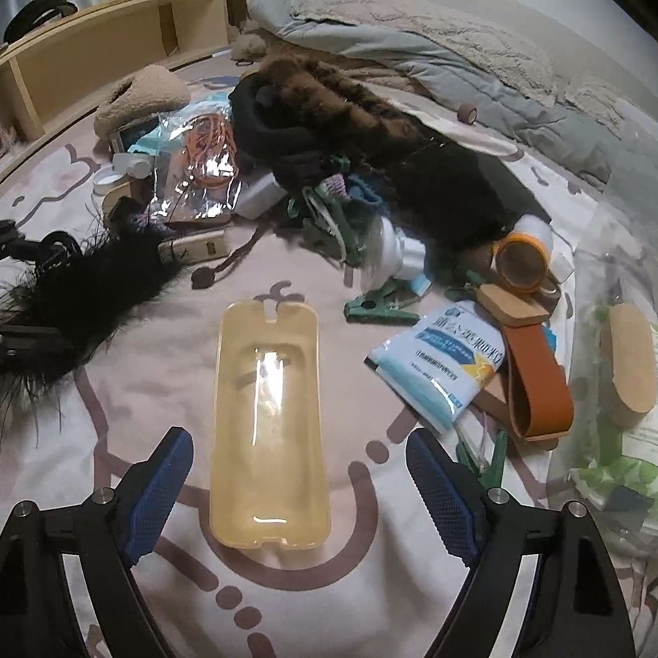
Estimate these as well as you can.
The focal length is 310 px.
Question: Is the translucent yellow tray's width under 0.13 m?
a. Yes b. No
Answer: a

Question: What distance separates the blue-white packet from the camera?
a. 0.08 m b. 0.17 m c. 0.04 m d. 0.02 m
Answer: b

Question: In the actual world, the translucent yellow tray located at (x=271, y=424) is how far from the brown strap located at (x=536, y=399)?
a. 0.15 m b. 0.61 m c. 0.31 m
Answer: a

